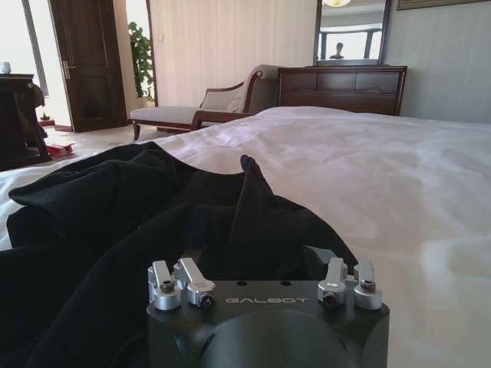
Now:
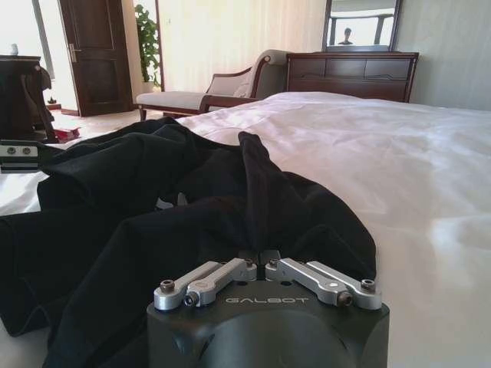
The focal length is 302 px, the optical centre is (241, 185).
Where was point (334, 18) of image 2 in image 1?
[324, 33]
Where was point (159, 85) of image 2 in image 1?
[153, 100]
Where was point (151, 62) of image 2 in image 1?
[145, 77]
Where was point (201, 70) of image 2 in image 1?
[194, 85]
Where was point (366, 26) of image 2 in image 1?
[355, 40]
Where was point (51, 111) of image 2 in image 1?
[44, 127]
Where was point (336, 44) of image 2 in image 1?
[327, 58]
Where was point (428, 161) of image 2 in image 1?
[417, 178]
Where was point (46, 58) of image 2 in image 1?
[40, 75]
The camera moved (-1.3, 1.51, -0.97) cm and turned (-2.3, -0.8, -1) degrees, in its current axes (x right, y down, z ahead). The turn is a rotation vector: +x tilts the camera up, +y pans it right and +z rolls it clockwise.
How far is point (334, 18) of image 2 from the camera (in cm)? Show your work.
Same point in image 1: (324, 33)
Lens distortion: small
With the camera's turn undone = (324, 33) rotated by (2.3, 0.8, 1) degrees = (333, 18)
Disparity in x = 333 - 334 = -1 px, too small to triangulate
Depth by eye ≈ 306.1 cm
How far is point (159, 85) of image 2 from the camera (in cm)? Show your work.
Same point in image 1: (153, 100)
Lens distortion: small
With the camera's turn undone = (153, 100) rotated by (2.3, 0.8, 1) degrees = (158, 86)
Disparity in x = 158 - 159 = -1 px, too small to triangulate
Depth by eye ≈ 511.7 cm
